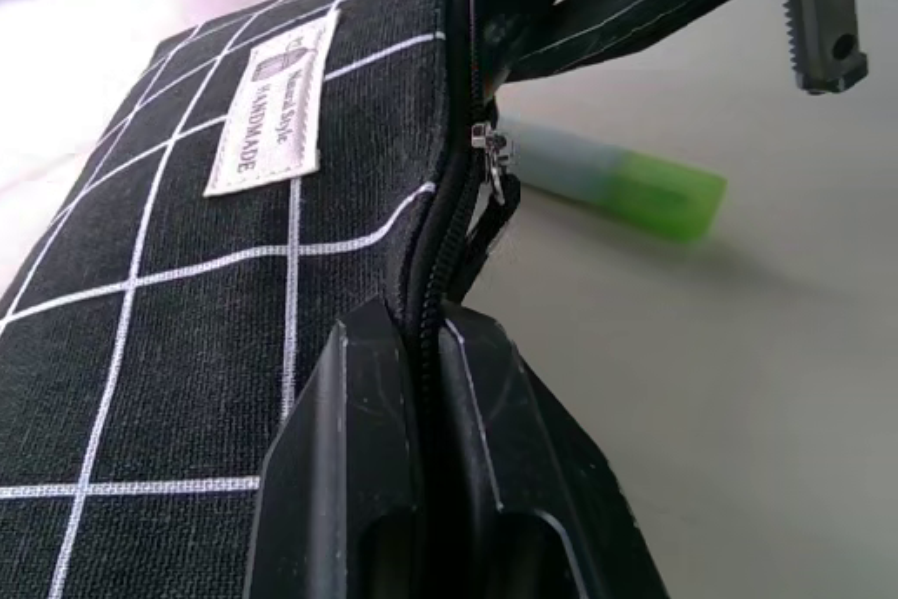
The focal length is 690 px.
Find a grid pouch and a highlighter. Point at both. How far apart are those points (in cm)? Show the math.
Grid pouch: pixel (147, 380), depth ≈ 12.2 cm
Highlighter: pixel (615, 187), depth ≈ 22.5 cm
Offset in the image plane ≈ 13.3 cm
Depth offset = 22.5 - 12.2 = 10.3 cm
Distance = √(offset in the image plane² + depth offset²) = √(13.3² + 10.3²) = 16.8 cm
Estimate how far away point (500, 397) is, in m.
0.070
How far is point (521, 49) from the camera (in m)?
0.165
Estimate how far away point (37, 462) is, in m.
0.121
